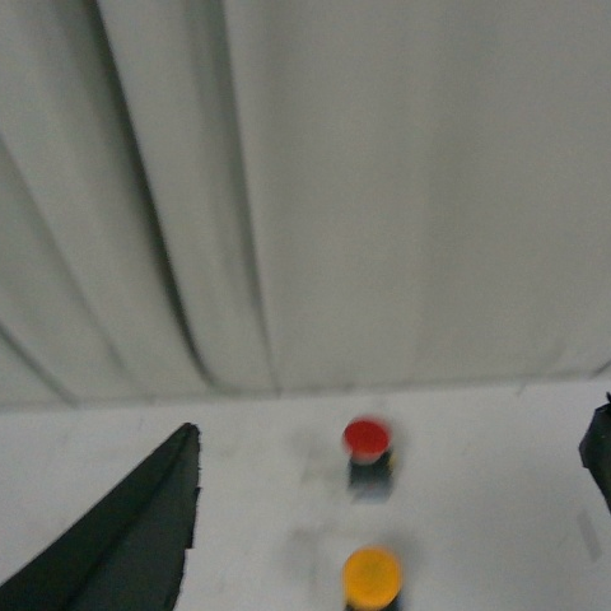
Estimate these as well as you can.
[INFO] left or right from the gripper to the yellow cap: Right
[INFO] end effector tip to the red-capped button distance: 299 mm
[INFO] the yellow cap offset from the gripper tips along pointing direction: 110 mm
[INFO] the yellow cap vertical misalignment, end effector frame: Down: 228 mm
